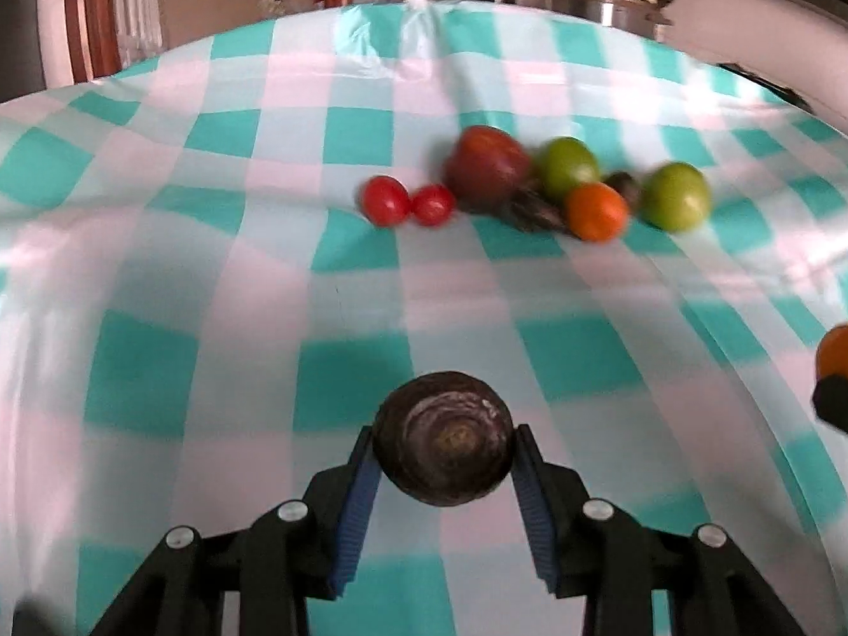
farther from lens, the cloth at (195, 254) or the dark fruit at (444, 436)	cloth
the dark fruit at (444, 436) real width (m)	0.041
